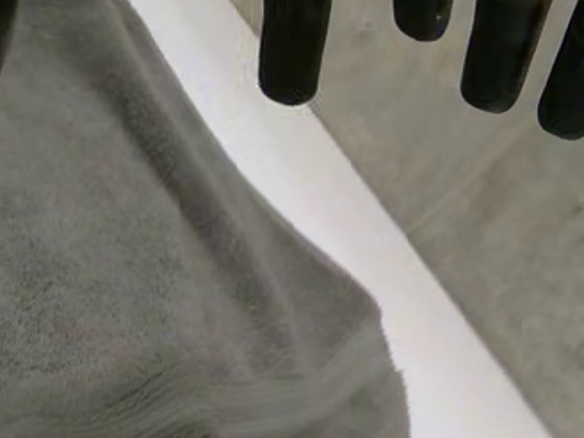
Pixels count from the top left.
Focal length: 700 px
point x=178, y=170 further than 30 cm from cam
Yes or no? yes
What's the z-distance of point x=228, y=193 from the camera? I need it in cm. ~43.6 cm
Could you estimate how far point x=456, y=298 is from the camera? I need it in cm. ~71.9 cm
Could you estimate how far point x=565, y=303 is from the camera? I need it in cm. ~65.9 cm
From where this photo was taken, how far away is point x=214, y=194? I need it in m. ~0.419 m
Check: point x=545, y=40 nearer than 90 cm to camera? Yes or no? yes
